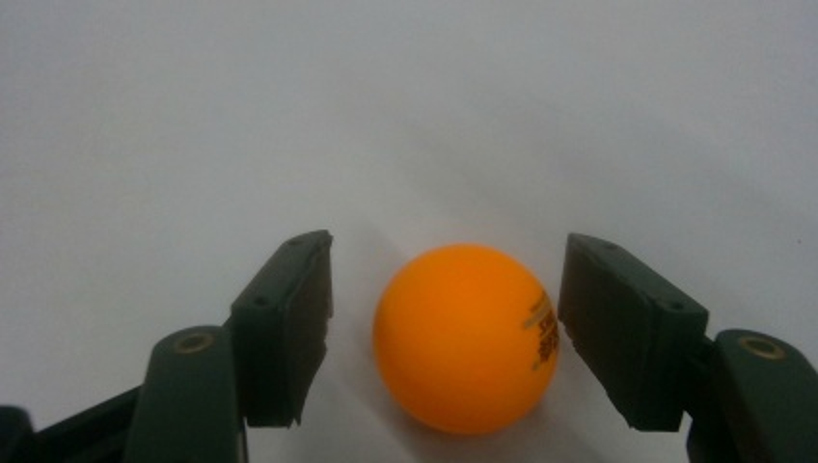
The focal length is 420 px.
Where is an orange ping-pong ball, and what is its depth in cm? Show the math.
Pixel: (467, 338)
Opposite edges: (464, 244), (464, 435)
Size in pixels = 435 − 244 = 191 px
True size ≈ 4.0 cm
Depth = focal length × true size / size in pixels = 420 × 4.0 / 191 = 8.8 cm
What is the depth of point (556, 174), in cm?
13.6
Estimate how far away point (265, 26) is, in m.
0.165
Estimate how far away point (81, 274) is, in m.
0.127
